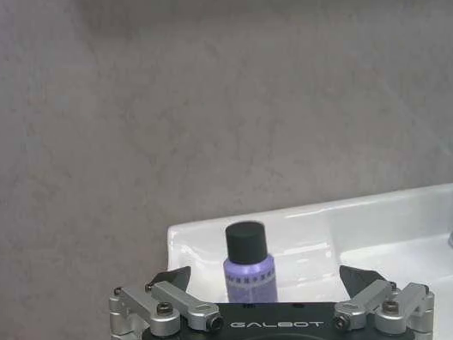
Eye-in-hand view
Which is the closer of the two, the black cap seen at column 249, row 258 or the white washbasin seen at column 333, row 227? The nearer one is the black cap.
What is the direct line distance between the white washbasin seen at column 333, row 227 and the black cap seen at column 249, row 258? Straight line: 18.1cm.
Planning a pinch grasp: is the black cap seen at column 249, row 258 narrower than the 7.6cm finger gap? yes
